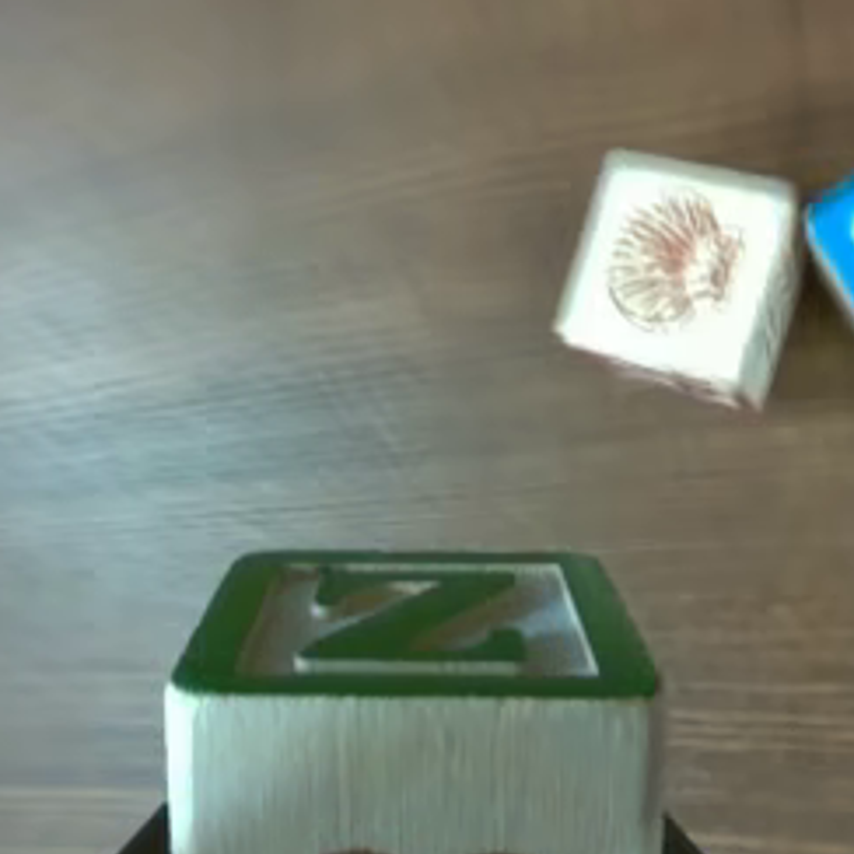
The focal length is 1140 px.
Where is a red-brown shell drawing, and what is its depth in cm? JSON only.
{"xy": [677, 260], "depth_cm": 17.6}
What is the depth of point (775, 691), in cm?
19.3
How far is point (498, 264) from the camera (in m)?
0.220
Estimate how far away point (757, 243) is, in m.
0.171
